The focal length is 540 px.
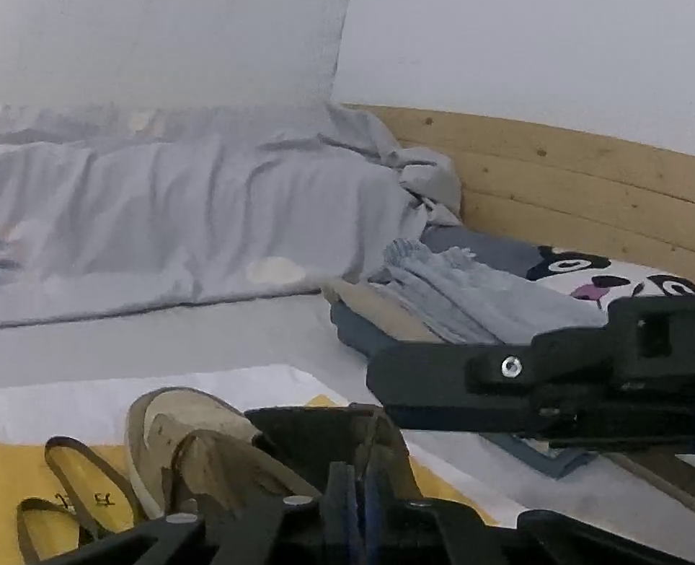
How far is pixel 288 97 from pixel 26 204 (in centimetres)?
101.7

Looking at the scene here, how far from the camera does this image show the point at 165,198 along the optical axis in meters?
0.87

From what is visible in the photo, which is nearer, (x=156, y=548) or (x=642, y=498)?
(x=156, y=548)

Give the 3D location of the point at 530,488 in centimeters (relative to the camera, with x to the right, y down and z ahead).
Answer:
(14.6, 16.0, 38.7)

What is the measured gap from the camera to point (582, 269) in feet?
2.74

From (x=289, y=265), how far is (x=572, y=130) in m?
0.70

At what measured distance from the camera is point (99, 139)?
952 mm

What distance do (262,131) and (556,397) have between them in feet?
3.84

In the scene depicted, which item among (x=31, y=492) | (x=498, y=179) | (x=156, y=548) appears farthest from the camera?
(x=498, y=179)

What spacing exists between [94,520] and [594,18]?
1334 millimetres

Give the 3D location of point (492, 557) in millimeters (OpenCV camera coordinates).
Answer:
(22, 42, 73)

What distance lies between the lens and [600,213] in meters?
1.04

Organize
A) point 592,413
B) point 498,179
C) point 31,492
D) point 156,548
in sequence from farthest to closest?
1. point 498,179
2. point 31,492
3. point 592,413
4. point 156,548

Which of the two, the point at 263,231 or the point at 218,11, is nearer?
the point at 263,231

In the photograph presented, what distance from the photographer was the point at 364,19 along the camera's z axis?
1.57 m

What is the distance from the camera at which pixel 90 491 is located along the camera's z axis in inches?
10.84

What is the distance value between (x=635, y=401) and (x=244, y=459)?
147 mm

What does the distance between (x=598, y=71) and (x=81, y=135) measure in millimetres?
1126

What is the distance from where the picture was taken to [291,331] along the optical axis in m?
0.66

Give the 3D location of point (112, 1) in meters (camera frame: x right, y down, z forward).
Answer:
(-0.592, -0.731, 1.142)

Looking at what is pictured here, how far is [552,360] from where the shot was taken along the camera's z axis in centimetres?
11.8

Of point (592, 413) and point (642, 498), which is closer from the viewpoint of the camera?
point (592, 413)

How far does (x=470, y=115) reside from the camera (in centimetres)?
127.6
